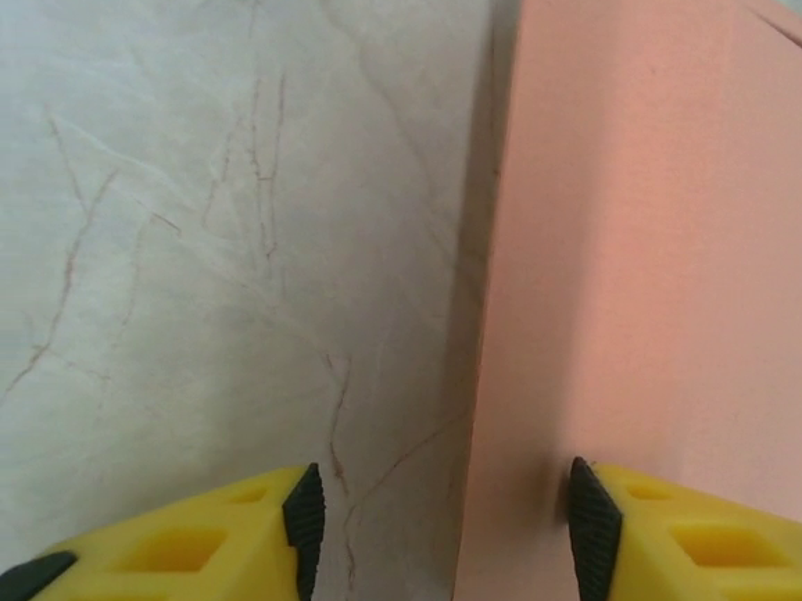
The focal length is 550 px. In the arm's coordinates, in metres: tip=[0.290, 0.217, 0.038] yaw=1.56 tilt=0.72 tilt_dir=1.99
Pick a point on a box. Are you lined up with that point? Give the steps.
Box: at (666, 232)
Where the gripper would land if lowered straight down: (446, 494)
Error right in the picture ≈ 0.036 m
Error up in the picture ≈ 0.043 m
Picture right, in the arm's axes = (cos(yaw), sin(yaw)) = (cos(1.56), sin(1.56)) = (0.011, 1.000)
Picture up, in the arm's axes = (-sin(yaw), cos(yaw)) = (-1.000, 0.011)
Move = error right × picture right + error up × picture up = 0.036 × (0.011, 1.000) + 0.043 × (-1.000, 0.011) = (-0.043, 0.036) m
Goal = tip + move = (0.290, 0.217) + (-0.043, 0.036) = (0.247, 0.253) m
Distance to move = √((-0.043)² + 0.036²) = 0.056 m
Lined up (within 0.02 m)? 0.056 ≥ 0.02, so no
